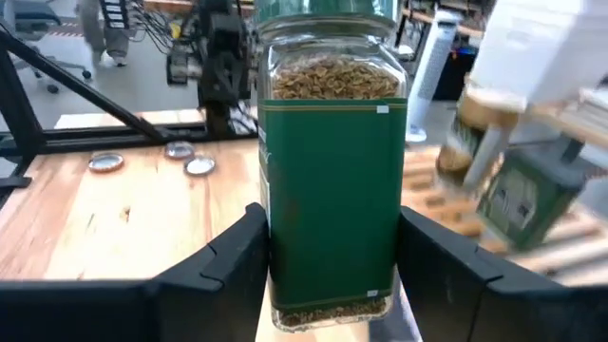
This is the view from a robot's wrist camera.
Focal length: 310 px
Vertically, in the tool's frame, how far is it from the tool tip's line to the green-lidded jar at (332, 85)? Up 5 cm
